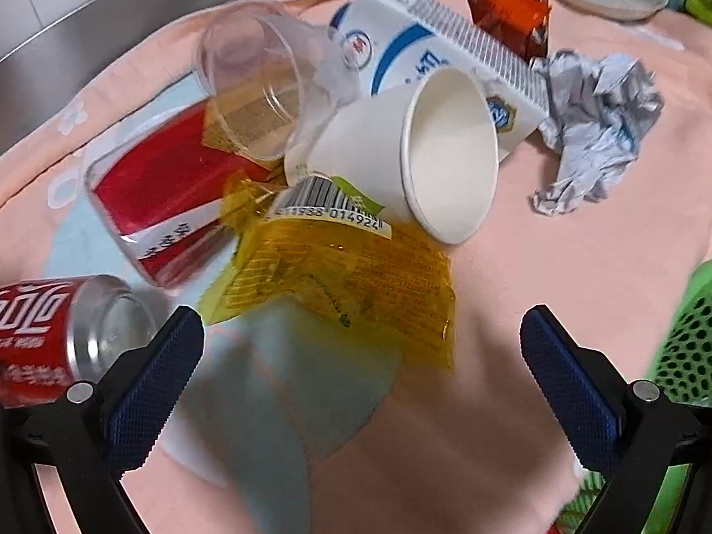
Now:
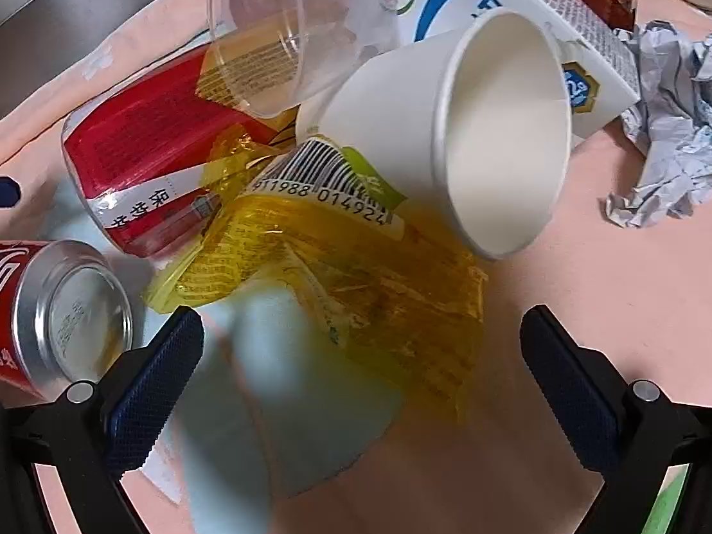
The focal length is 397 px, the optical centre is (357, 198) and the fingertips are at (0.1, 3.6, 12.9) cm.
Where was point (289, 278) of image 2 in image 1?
[306, 281]
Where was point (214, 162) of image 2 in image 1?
[226, 198]
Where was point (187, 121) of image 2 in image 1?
[200, 166]
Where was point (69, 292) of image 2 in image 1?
[110, 318]
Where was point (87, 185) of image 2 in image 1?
[120, 224]
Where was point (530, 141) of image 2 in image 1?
[467, 158]
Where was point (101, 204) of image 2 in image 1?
[135, 239]
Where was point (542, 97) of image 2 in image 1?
[473, 125]
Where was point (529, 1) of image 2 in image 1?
[458, 54]
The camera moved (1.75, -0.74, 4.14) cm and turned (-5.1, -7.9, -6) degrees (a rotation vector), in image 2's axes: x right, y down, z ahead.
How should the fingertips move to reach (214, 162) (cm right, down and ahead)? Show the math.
Match in image 1: (226, 198)
Lens distortion: small
Corrected for the turn = (226, 198) rotated by (5.1, 7.9, 6) degrees = (286, 153)
Parallax in x = 286 - 214 = 72 px
Pixels from centre = 286 - 357 = -71 px
Depth = (focal length × move right - pixels from centre × move ahead) / parallax = (397 × 1.75 - (-71) × 4.14) / 72 = (694.75 - (-293.94)) / 72 = 988.69 / 72 = 13.7 cm
Right of the camera ≈ -5.2 cm
Down from the camera ≈ -1.3 cm
From the fingertips = (right, down, depth) - fingertips = (-5.2, -1.3, 13.7) - (0.1, 3.6, 12.9) = (-5.3, -4.9, 0.8) cm
Would the fingertips close on that exact spot? no
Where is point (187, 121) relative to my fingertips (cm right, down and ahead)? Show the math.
Match in image 1: (200, 166)
Lens distortion: significant, but it mostly cancels in the depth
Corrected for the turn = (200, 166) rotated by (5.1, 7.9, 6) degrees = (265, 119)
Parallax in x = 265 - 187 = 78 px
Pixels from centre = 265 - 357 = -92 px
Depth = (focal length × move right - pixels from centre × move ahead) / parallax = (397 × 1.75 - (-92) × 4.14) / 78 = (694.75 - (-380.88)) / 78 = 1075.63 / 78 = 13.8 cm
Right of the camera ≈ -6.4 cm
Down from the camera ≈ -2.9 cm
From the fingertips = (right, down, depth) - fingertips = (-6.4, -2.9, 13.8) - (0.1, 3.6, 12.9) = (-6.5, -6.5, 0.9) cm
Would the fingertips close on that exact spot? no
